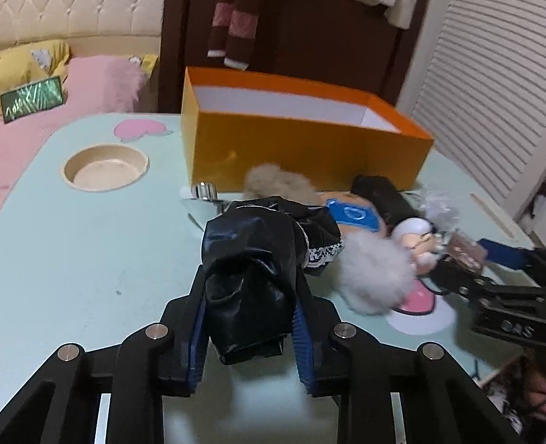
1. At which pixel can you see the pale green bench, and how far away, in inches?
(66,253), 5.9 inches
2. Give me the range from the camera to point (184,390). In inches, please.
Approximately 2.6 inches.
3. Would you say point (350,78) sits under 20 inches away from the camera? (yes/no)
No.
